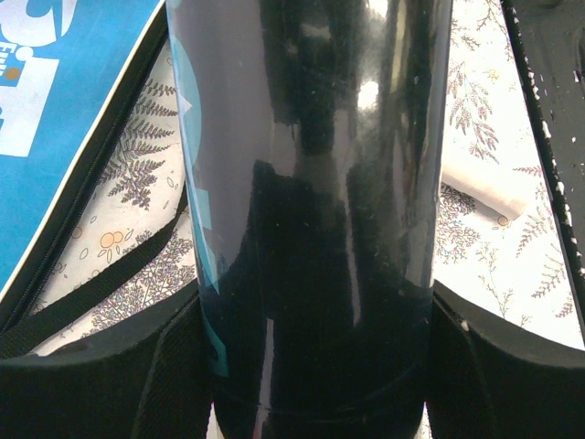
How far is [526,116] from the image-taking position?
0.297 m

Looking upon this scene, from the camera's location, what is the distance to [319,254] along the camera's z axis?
0.079 m

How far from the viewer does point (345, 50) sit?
0.069 meters

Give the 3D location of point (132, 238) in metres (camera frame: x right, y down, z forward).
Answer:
(-0.114, 0.014, 0.292)

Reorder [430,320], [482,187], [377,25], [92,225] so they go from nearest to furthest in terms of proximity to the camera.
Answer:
[377,25] → [430,320] → [482,187] → [92,225]

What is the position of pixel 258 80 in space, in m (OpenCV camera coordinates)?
(-0.006, -0.025, 0.071)

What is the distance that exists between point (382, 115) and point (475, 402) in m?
0.060

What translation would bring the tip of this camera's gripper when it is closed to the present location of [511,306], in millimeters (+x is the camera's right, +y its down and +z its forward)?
(138, 39, 105)

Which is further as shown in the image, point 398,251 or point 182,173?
point 182,173

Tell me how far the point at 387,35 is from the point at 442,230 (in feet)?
0.747

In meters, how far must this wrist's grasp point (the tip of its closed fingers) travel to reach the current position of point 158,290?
0.167

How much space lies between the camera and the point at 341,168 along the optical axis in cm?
7.5

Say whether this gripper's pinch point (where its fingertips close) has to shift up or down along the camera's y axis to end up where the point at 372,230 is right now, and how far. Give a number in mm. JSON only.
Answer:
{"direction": "up", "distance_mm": 18}

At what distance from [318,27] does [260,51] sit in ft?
0.035

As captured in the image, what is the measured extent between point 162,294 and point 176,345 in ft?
0.646

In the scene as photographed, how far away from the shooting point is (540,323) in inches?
9.78

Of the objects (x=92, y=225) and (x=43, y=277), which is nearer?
(x=43, y=277)

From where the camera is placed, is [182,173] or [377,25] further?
[182,173]

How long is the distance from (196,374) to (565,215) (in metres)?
0.282

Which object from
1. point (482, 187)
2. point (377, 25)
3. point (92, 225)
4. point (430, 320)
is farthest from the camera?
point (92, 225)

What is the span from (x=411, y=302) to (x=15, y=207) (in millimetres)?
286

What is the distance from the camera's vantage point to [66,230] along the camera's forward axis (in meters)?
0.279

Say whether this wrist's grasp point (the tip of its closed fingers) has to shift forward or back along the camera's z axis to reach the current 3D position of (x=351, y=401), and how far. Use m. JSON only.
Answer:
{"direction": "back", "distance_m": 0.058}

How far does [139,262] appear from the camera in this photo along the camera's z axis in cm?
28.0

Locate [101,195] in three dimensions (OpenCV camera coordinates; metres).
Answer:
(-0.141, -0.018, 0.304)

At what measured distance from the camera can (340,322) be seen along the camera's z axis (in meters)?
0.084

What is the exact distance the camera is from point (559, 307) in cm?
25.0
